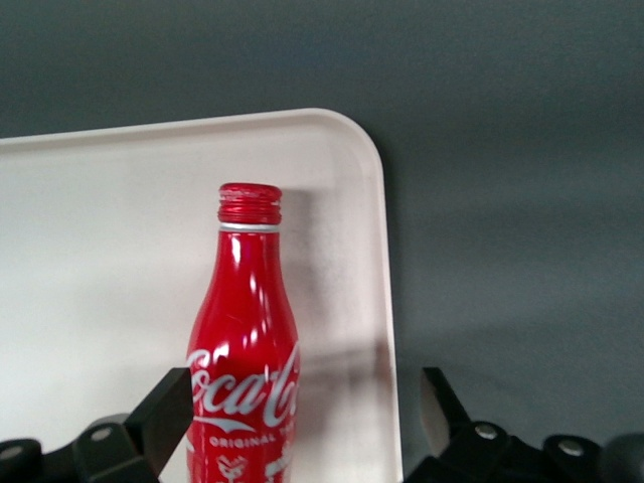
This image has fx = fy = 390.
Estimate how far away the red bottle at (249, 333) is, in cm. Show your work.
Real size: about 4.5 cm
Edge pixels: (192, 333), (296, 333)
Size in the image = 296 - 192 = 104 px
Depth = focal length * real size / size in the image = 390 * 4.5 / 104 = 16.9 cm
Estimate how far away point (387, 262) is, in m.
0.200
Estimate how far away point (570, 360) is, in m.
0.202
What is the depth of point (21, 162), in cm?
20.8
